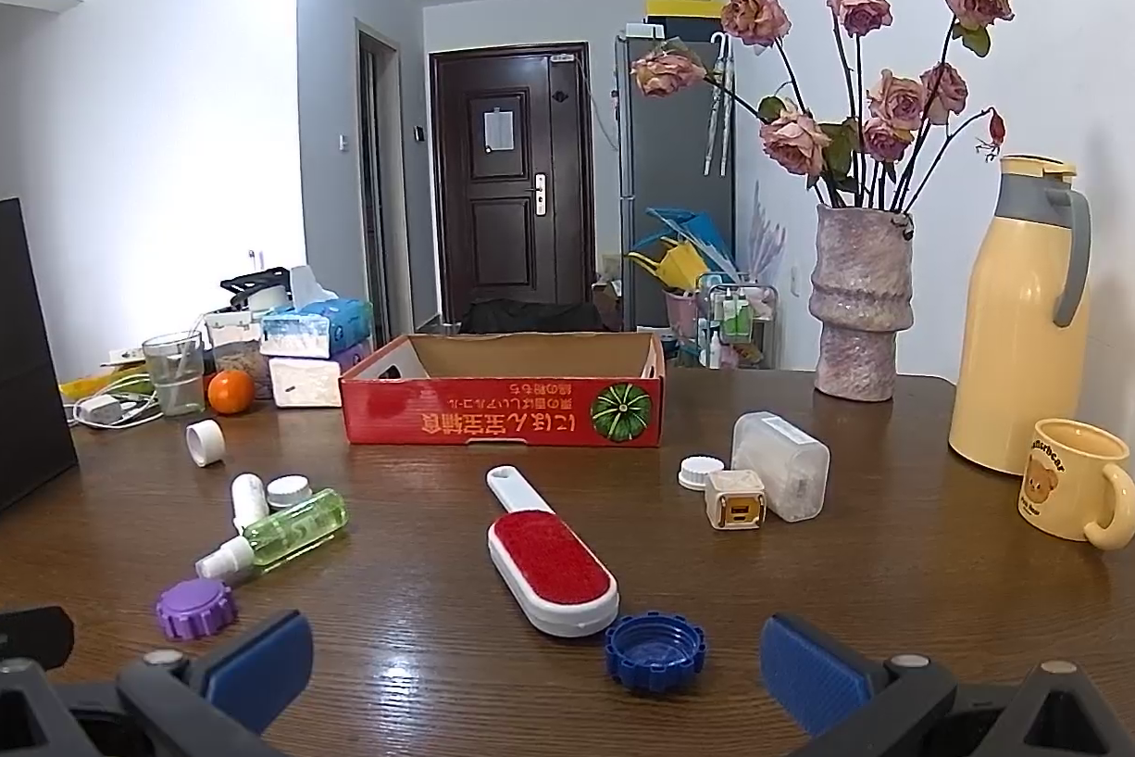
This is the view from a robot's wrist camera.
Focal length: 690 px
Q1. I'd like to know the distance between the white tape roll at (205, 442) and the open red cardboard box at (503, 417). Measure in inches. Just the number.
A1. 12

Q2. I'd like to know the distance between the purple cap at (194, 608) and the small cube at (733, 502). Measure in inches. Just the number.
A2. 15

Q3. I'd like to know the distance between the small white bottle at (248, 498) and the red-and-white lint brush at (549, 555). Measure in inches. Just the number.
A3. 11

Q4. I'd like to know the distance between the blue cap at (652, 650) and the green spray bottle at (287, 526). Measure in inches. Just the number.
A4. 11

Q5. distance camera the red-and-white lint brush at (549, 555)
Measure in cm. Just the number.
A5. 43

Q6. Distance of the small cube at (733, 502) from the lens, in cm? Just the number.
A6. 50

